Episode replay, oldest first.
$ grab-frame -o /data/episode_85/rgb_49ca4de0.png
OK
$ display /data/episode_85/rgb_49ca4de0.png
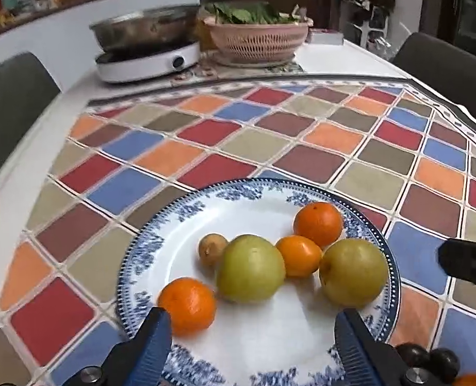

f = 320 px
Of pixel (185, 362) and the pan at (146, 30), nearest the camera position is pixel (185, 362).
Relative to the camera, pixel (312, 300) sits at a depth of 0.22m.
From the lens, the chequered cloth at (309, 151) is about 0.38m away.
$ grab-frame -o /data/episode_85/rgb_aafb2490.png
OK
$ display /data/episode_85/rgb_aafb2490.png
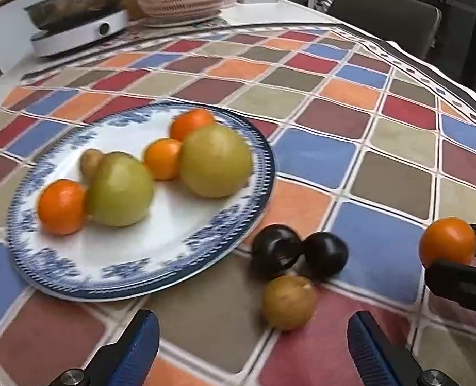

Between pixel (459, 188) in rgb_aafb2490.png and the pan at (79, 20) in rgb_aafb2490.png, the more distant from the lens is the pan at (79, 20) in rgb_aafb2490.png.
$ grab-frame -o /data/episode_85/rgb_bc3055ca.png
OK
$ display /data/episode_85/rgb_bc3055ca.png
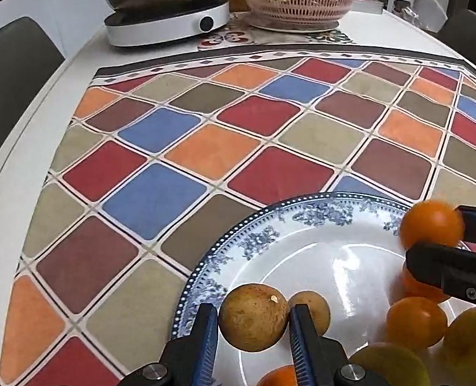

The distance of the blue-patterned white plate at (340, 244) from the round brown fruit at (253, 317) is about 0.12m.
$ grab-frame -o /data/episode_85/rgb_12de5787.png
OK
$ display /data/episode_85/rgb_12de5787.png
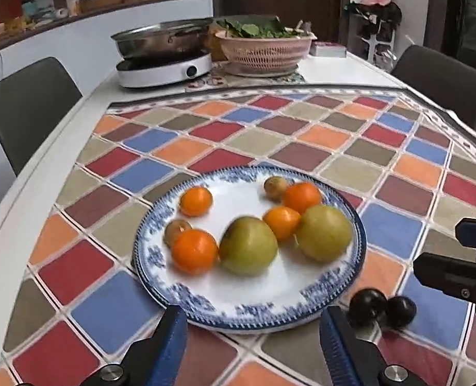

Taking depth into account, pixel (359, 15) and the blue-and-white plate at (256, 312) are 2.21m apart.
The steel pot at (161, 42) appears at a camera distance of 0.66m.
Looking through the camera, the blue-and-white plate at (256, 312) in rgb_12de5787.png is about 0.22m away.
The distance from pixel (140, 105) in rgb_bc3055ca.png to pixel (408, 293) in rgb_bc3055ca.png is 0.35m.
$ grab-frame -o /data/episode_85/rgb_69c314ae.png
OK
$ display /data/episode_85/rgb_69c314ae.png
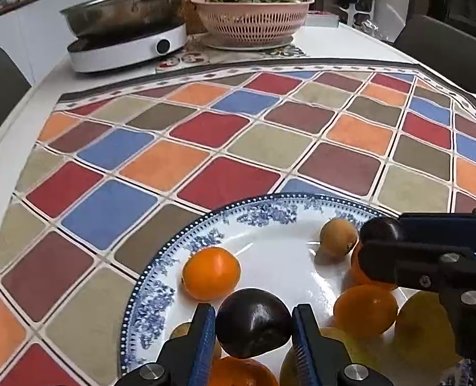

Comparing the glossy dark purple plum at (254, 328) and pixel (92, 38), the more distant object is pixel (92, 38).
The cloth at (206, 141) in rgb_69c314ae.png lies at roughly 0.33m from the camera.
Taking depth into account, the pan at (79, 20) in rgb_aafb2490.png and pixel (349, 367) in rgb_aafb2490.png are 0.76m apart.
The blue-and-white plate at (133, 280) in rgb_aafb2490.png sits 0.16m from the camera.
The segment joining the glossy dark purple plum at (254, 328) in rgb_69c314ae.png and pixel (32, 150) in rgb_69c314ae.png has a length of 0.39m.
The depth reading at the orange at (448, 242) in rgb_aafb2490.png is 0.13m.
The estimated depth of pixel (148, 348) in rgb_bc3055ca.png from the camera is 0.17m.
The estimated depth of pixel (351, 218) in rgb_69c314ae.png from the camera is 0.22m.
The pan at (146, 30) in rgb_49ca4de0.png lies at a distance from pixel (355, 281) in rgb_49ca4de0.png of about 0.61m.
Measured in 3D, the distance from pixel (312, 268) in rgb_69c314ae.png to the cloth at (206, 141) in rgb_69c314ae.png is 0.18m.
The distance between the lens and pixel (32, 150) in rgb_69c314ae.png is 0.35m.
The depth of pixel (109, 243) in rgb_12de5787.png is 0.31m.
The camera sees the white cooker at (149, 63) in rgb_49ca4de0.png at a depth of 0.60m.
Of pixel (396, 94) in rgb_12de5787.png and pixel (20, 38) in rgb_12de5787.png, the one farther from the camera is pixel (20, 38) in rgb_12de5787.png.
